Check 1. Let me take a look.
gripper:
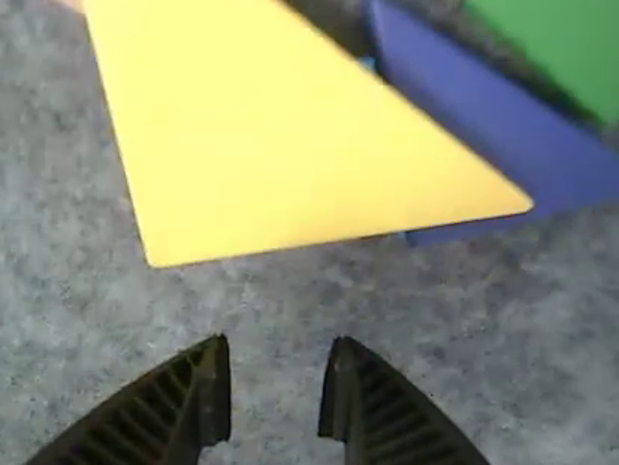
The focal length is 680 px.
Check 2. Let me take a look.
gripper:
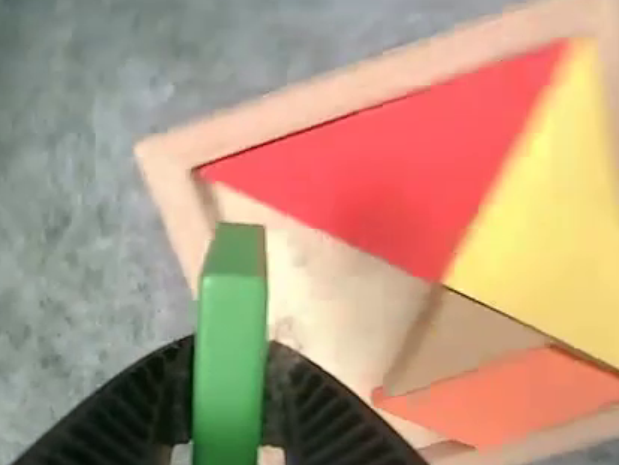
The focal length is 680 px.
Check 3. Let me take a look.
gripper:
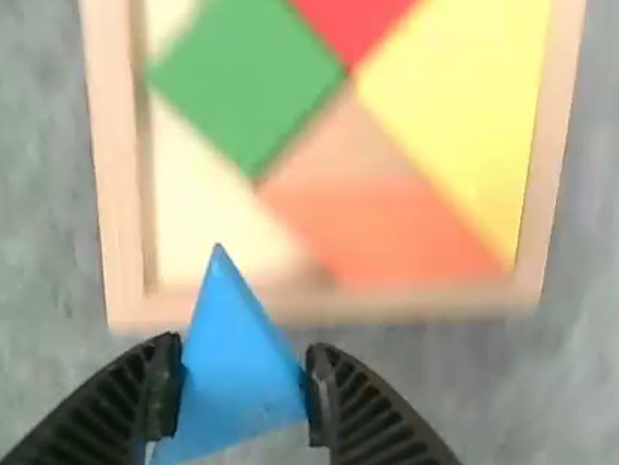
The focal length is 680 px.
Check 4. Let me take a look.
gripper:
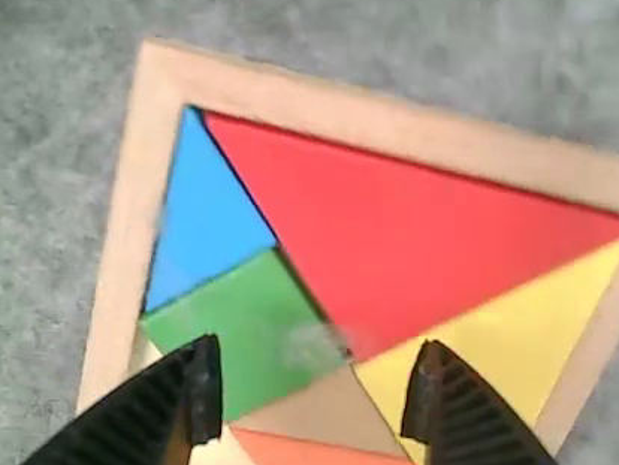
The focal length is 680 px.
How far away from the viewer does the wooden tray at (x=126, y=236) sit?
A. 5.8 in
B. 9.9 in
A. 5.8 in
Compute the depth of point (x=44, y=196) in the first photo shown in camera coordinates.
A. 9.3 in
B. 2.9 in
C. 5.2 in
C. 5.2 in
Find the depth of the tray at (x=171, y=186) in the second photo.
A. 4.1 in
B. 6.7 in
B. 6.7 in
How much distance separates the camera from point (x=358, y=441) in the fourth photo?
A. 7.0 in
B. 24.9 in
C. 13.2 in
A. 7.0 in
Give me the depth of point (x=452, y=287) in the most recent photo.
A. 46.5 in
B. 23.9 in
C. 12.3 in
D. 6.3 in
D. 6.3 in
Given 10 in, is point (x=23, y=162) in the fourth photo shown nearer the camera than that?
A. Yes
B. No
A. Yes
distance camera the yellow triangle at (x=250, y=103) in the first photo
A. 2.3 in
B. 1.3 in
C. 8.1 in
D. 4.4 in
D. 4.4 in
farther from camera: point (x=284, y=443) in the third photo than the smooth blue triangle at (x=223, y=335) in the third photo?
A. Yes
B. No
A. Yes
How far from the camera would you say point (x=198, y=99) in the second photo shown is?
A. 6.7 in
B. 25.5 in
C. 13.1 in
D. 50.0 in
A. 6.7 in
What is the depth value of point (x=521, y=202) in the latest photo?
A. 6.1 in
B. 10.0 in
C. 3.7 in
A. 6.1 in
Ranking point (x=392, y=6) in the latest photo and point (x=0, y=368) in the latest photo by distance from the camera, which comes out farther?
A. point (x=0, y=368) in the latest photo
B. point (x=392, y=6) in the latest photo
A. point (x=0, y=368) in the latest photo
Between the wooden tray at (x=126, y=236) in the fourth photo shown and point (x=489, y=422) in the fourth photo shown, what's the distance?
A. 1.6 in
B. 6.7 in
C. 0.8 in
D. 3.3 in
D. 3.3 in
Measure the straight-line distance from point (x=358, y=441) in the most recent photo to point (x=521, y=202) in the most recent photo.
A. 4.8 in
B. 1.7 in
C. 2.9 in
C. 2.9 in
